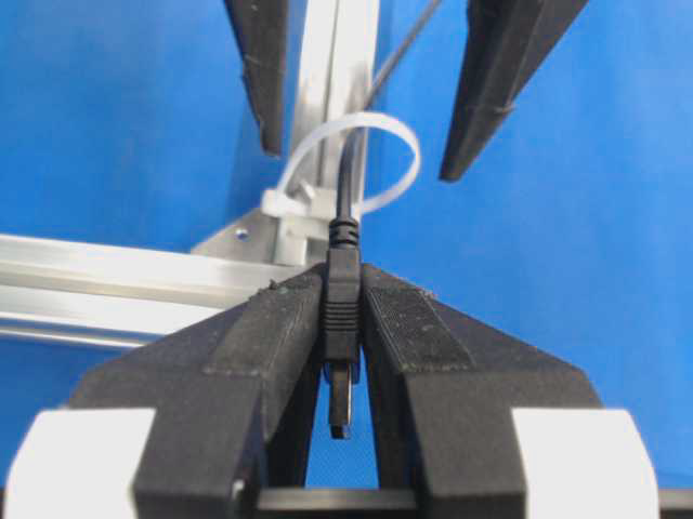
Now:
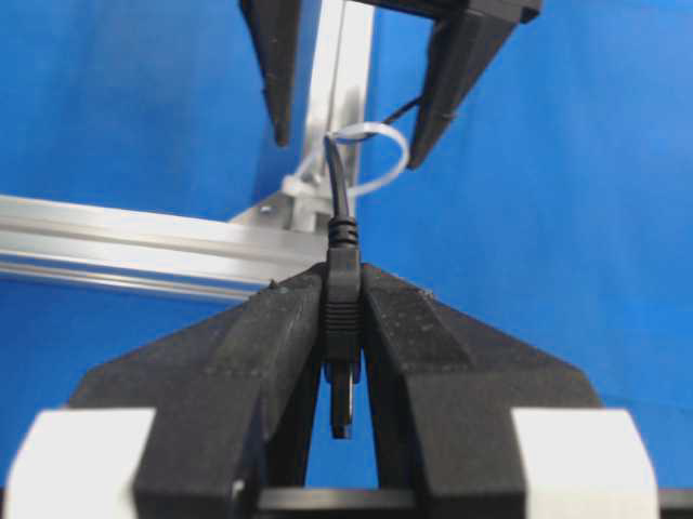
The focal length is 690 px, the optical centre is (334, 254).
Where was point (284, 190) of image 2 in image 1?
[265, 209]
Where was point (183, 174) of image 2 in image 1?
[137, 180]
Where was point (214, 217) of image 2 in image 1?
[177, 239]
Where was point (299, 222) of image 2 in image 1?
[285, 251]
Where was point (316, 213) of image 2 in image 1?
[308, 238]
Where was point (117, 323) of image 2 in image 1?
[45, 389]
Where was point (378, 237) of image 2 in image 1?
[392, 261]
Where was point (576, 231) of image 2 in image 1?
[649, 249]
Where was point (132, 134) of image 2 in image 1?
[72, 127]
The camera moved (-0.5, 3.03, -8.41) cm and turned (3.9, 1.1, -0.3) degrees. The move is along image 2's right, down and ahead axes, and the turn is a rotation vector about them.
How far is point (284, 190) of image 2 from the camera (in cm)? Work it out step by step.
Same point in image 1: (265, 209)
Lens distortion: small
Corrected for the turn = (265, 209) rotated by (-3.9, -1.1, 0.3) degrees = (252, 256)
Parallax in y = 256 - 190 = 66 px
Pixels from centre = 256 - 254 = 2 px
Depth = (focal length * move down - pixels from centre * move ahead) / parallax = (690 * 3.03 - 2 * (-8.41)) / 66 = (2090.7 - (-16.82)) / 66 = 2107.52 / 66 = 31.9 cm
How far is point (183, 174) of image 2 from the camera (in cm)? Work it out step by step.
Same point in image 1: (137, 180)
Lens distortion: small
Corrected for the turn = (137, 180) rotated by (-3.9, -1.1, 0.3) degrees = (124, 226)
Parallax in x = 124 - 183 = -59 px
Pixels from centre = 124 - 334 = -210 px
Depth = (focal length * move right - pixels from centre * move ahead) / parallax = (690 * (-0.5) - (-210) * (-8.41)) / (-59) = (-345 - 1766.1) / (-59) = -2111.1 / (-59) = 35.8 cm
